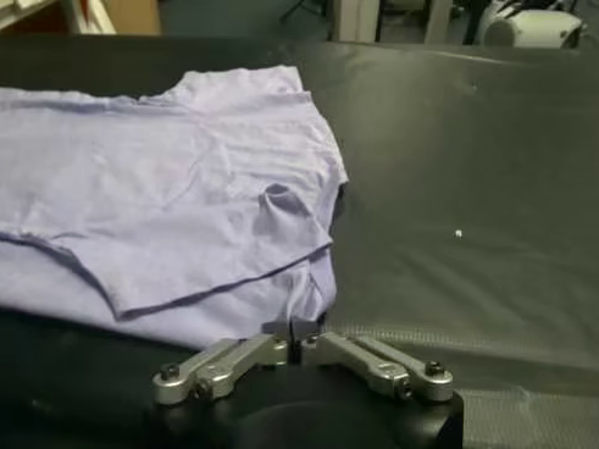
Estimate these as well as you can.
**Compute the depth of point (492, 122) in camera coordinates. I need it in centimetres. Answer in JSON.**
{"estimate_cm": 46.3}

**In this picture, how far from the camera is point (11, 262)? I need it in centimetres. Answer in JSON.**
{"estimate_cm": 27.8}

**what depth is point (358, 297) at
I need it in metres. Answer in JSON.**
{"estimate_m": 0.284}

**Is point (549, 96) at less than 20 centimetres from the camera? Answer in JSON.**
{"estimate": false}

